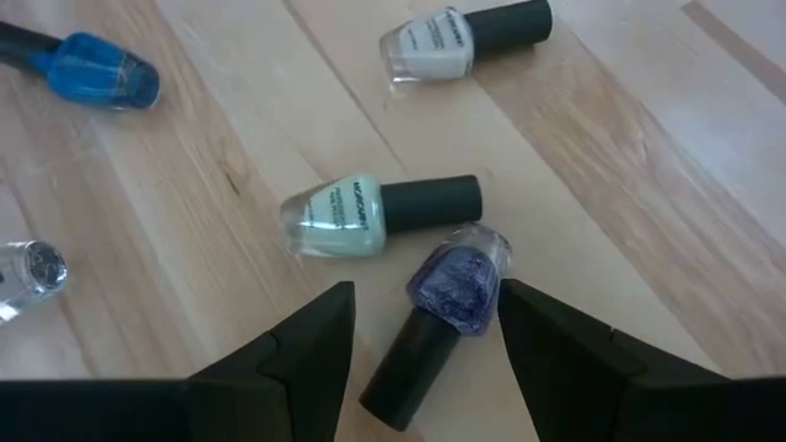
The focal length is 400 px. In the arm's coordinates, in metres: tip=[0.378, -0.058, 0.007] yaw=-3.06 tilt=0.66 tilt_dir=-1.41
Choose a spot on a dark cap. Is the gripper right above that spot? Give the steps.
Dark cap: at (430, 203)
Spot straight below the gripper: (431, 298)
Error right in the picture ≈ 0.000 m
Error up in the picture ≈ 0.030 m
Picture right, in the arm's axes = (cos(yaw), sin(yaw)) = (cos(-3.06), sin(-3.06)) = (-0.997, -0.082)
Picture up, in the arm's axes = (-sin(yaw), cos(yaw)) = (0.082, -0.997)
Move = error right × picture right + error up × picture up = 0.000 × (-0.997, -0.082) + 0.030 × (0.082, -0.997) = (0.002, -0.030) m
Target = tip + move = (0.378, -0.058) + (0.002, -0.030) = (0.380, -0.088) m
Distance to move = √(0.002² + (-0.030)²) = 0.030 m
Lined up (within 0.02 m)? 0.030 ≥ 0.02, so no
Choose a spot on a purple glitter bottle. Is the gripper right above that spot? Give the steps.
Purple glitter bottle: at (455, 284)
Spot straight below the gripper: (431, 298)
Error right in the picture ≈ 0.006 m
Error up in the picture ≈ 0.004 m
Picture right, in the arm's axes = (cos(yaw), sin(yaw)) = (cos(-3.06), sin(-3.06)) = (-0.997, -0.082)
Picture up, in the arm's axes = (-sin(yaw), cos(yaw)) = (0.082, -0.997)
Move = error right × picture right + error up × picture up = 0.006 × (-0.997, -0.082) + 0.004 × (0.082, -0.997) = (-0.006, -0.004) m
Target = tip + move = (0.378, -0.058) + (-0.006, -0.004) = (0.372, -0.062) m
Distance to move = √((-0.006)² + (-0.004)²) = 0.007 m
Lined up (within 0.02 m)? 0.007 < 0.02, so yes
